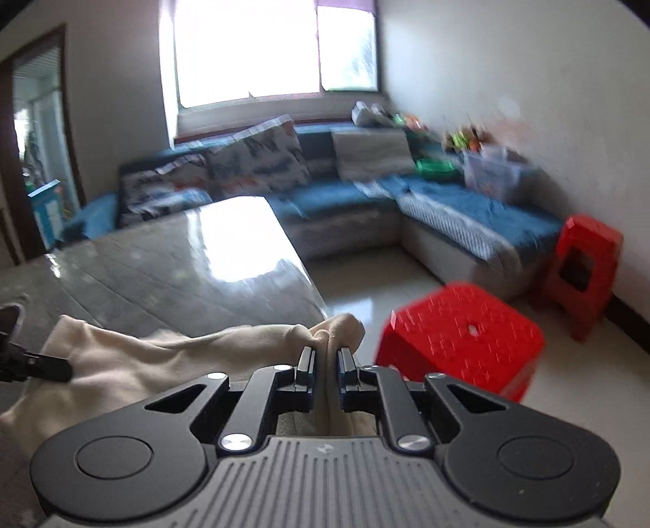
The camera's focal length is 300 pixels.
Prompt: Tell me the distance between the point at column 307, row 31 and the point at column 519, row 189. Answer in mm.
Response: 2327 mm.

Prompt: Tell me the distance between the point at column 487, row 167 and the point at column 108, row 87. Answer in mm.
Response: 2491 mm.

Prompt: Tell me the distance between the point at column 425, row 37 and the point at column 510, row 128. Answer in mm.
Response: 1125 mm.

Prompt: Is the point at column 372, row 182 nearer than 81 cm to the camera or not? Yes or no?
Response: No.

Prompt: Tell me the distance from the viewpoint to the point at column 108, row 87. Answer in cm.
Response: 133.3 cm.

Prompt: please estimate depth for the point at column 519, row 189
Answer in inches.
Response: 52.7 in.

